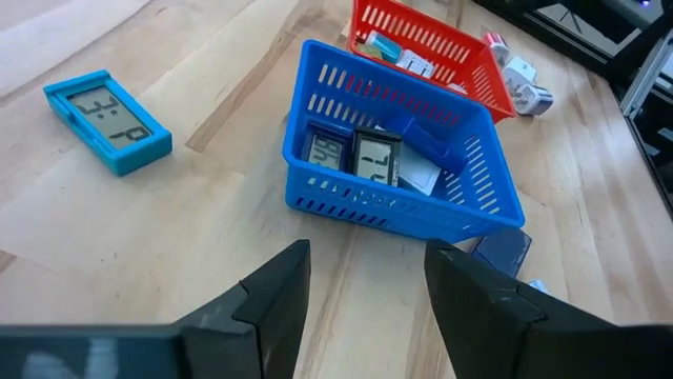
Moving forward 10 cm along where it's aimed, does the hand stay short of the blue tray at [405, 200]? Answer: no
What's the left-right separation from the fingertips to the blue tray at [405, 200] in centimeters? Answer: 2.6 cm right
